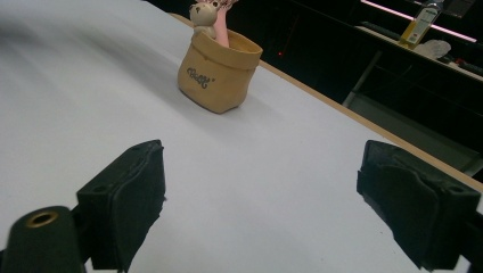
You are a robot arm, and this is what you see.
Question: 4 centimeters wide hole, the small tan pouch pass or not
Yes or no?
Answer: No

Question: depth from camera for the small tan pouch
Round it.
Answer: 26 centimeters

